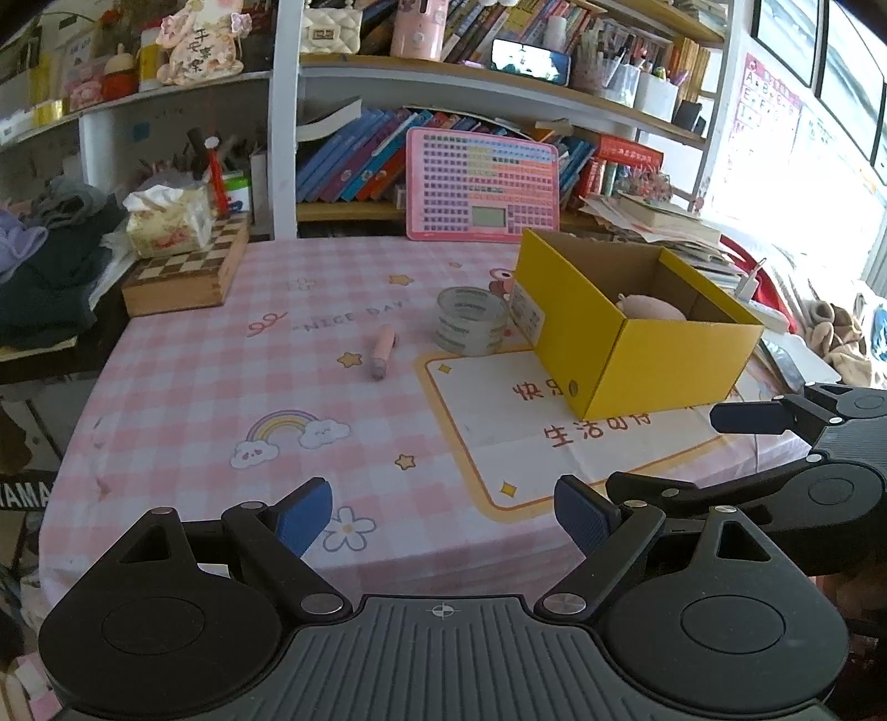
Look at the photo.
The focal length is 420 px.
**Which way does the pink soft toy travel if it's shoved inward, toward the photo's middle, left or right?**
Left

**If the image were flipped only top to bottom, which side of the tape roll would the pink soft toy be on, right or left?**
Right

